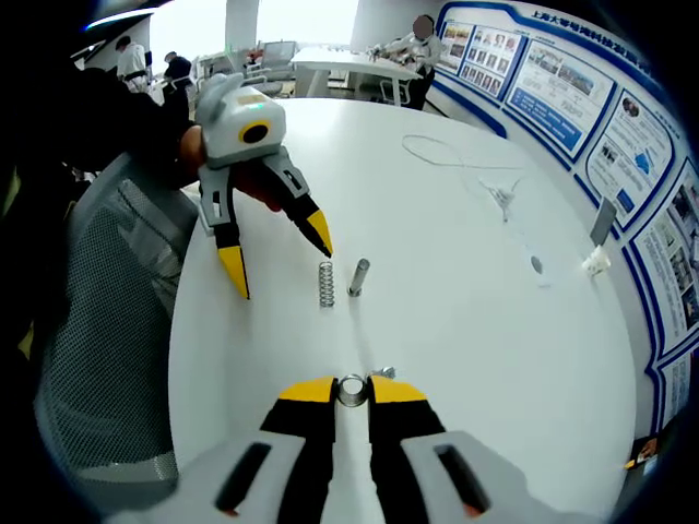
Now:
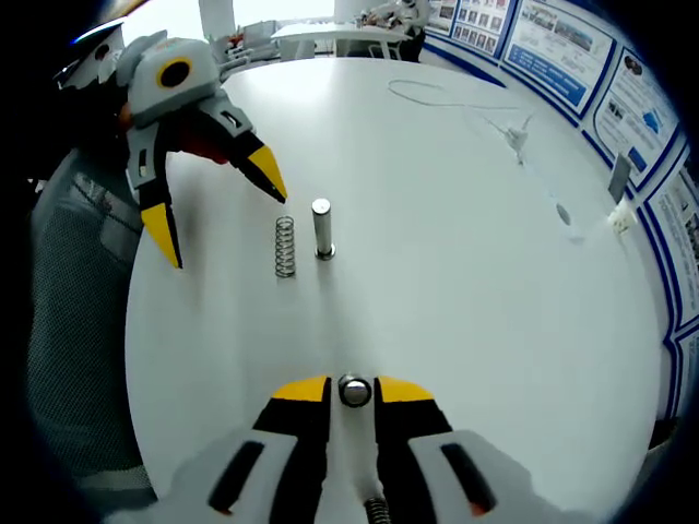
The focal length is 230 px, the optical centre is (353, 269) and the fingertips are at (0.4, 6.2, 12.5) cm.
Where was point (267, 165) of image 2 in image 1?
[320, 226]
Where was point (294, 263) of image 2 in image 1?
[333, 297]
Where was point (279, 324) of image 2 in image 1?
[321, 341]
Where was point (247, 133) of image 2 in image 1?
[305, 196]
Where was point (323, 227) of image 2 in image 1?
[360, 276]
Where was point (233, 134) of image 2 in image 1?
[294, 195]
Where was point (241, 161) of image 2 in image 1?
[299, 218]
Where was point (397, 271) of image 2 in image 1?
[403, 307]
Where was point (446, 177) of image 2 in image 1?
[443, 237]
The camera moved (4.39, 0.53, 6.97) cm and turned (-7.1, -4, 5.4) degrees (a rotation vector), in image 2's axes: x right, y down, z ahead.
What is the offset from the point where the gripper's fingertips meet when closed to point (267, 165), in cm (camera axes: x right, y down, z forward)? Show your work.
Match in image 1: (320, 226)
Lens distortion: too large to triangulate
Estimated depth ≈ 15.6 cm
Right of the camera ≈ -6.7 cm
Down from the camera ≈ -8.0 cm
From the fingertips = (right, down, depth) − fingertips = (-6.7, -8.0, 15.6) − (0.4, 6.2, 12.5) = (-7.1, -14.2, 3.1) cm
Between the fingers? no
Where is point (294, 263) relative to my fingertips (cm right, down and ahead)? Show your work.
Match in image 1: (333, 297)
Lens distortion: small
With the camera's turn undone = (333, 297) rotated by (7.1, 4, -5.4) degrees = (351, 269)
Parallax in x = 351 − 294 = 57 px
Pixels from centre = 351 − 353 = -2 px
Depth = (focal length × move right − pixels from centre × move ahead) ÷ parallax = (230 × 4.39 − (-2) × 6.97) ÷ 57 = (1009.7 − (-13.94)) ÷ 57 = 1023.64 ÷ 57 = 18.0 cm
Right of the camera = (x − centre x) × depth ÷ focal length = (294 − 353) × 18.0 ÷ 230 = -4.6 cm
Down from the camera = (y − centre y) × depth ÷ focal length = (263 − 269) × 18.0 ÷ 230 = -0.5 cm
From the fingertips = (right, down, depth) − fingertips = (-4.6, -0.5, 18.0) − (0.4, 6.2, 12.5) = (-5.0, -6.7, 5.5) cm
Between the fingers? no
